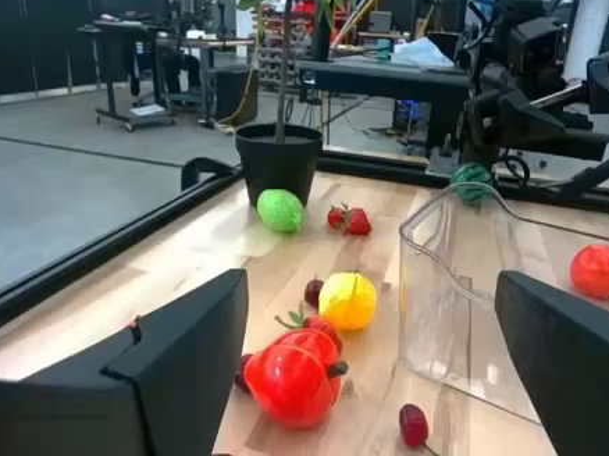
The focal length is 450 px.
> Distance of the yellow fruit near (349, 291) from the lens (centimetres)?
37.6 cm
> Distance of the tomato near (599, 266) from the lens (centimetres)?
45.9 cm
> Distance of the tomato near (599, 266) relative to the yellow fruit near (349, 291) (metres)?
0.273 m
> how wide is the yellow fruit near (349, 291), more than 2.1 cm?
yes
